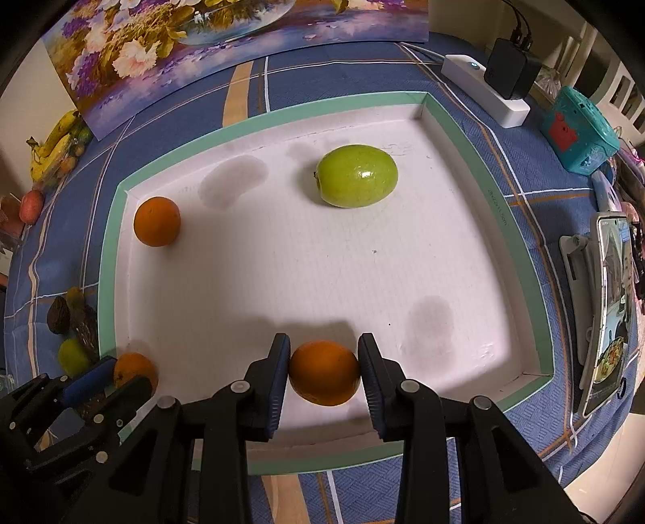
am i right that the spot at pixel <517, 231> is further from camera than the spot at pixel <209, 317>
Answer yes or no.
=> No
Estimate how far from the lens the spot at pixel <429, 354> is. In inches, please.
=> Roughly 5.1 inches
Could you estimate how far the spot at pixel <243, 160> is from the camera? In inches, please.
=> Roughly 7.1 inches
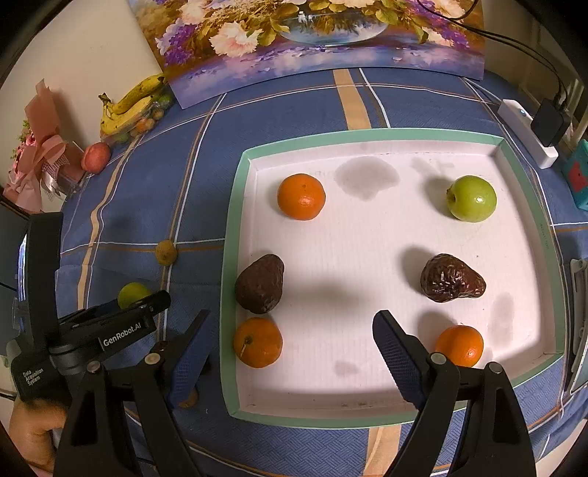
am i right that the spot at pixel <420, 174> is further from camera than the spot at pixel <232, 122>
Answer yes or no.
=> No
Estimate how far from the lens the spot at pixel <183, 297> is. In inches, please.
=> Roughly 7.7 inches
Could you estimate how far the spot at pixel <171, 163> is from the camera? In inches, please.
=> Roughly 10.7 inches
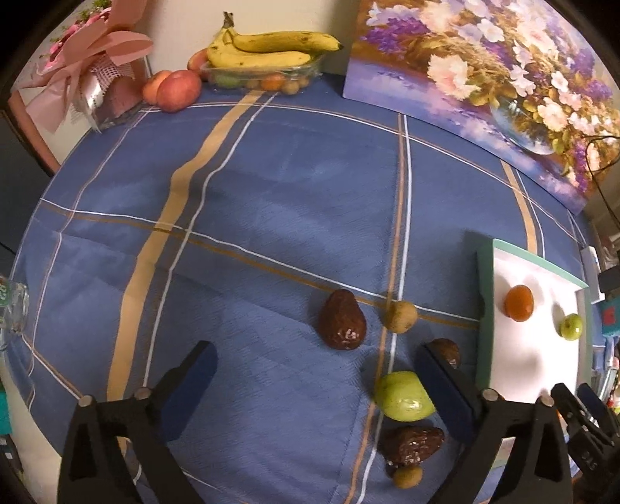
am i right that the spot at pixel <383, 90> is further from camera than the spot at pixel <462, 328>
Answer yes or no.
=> Yes
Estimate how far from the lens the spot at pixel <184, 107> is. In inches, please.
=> Roughly 10.4 inches
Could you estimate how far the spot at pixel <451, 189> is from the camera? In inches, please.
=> Roughly 9.3 inches
